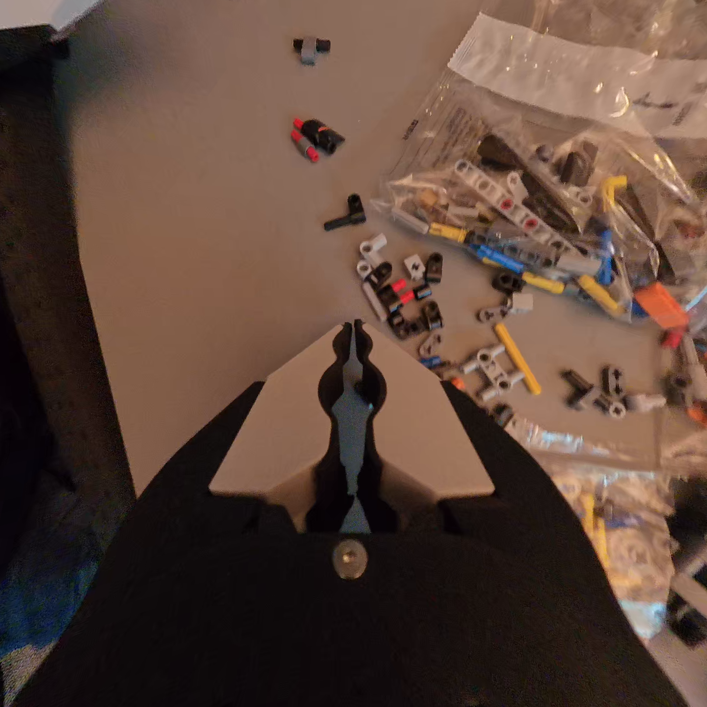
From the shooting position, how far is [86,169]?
0.19 m

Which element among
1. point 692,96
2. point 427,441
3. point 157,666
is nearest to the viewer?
point 157,666

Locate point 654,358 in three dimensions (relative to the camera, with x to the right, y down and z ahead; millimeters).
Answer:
(150, 2, 148)

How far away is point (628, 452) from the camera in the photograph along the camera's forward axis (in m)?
0.14

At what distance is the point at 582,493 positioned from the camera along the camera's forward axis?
13.6 cm

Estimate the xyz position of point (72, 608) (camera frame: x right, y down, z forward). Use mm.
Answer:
(-241, 219, 254)

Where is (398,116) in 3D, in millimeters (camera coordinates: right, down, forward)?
(28, -146, 182)

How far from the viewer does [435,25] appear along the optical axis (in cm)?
19.1

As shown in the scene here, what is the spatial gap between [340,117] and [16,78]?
0.20 meters

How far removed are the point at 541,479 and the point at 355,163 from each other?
7.36 inches

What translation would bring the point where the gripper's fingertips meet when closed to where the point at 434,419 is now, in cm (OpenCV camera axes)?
(2.2, 3.3, -7.1)

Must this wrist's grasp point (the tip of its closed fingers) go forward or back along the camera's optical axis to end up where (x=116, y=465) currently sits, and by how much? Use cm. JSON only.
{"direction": "forward", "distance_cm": 3.0}

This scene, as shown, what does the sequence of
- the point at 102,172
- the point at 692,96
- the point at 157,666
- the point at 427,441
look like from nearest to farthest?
the point at 157,666 → the point at 427,441 → the point at 692,96 → the point at 102,172

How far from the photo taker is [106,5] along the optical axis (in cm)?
21.3

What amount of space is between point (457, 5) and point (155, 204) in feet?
0.76

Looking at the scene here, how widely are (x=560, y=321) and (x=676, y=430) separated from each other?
7.2 cm

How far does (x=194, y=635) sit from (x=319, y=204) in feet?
0.61

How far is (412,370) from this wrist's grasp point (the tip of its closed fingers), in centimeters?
6.0

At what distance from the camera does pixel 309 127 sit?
17.7 cm

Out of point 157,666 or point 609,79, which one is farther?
point 609,79

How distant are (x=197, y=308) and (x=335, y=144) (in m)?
0.13

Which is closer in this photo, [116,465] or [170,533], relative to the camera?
[170,533]

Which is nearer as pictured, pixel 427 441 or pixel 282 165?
pixel 427 441

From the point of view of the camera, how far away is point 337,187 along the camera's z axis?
7.00 inches

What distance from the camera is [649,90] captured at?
0.16 m

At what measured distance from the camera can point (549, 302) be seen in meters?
0.16

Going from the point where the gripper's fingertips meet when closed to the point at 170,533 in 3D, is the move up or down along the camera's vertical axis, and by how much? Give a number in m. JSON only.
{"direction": "down", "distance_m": 0.049}
